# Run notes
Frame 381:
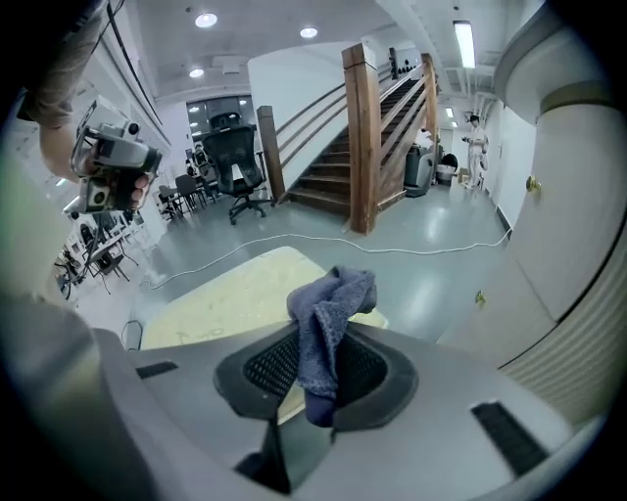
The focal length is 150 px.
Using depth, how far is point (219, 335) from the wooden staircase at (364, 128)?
107.9 cm

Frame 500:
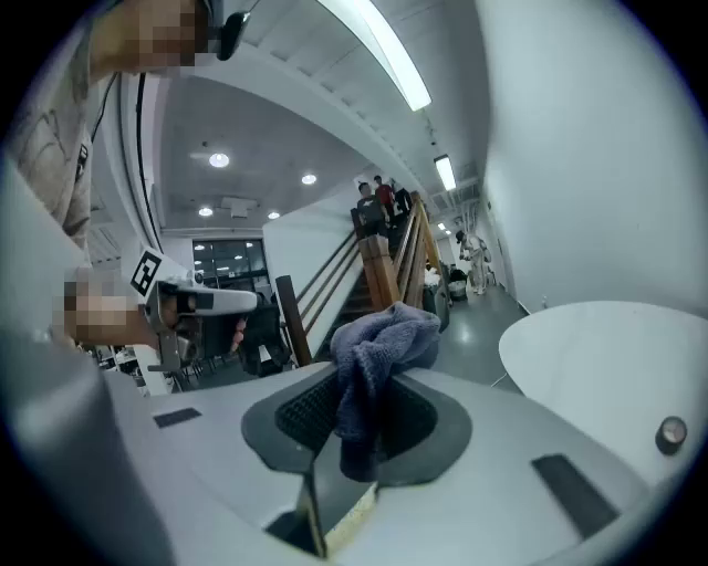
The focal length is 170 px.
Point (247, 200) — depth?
567.6 cm

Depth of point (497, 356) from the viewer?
123.6 cm

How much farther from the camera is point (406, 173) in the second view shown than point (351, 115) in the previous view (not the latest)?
152.0 cm

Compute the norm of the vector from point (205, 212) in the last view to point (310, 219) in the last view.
587.1 cm

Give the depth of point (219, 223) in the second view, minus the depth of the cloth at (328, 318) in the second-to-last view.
598.0 cm

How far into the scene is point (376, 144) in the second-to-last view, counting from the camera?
78.4 cm

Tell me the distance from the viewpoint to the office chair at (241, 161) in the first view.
133.0 cm

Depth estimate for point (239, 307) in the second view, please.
18.8 cm

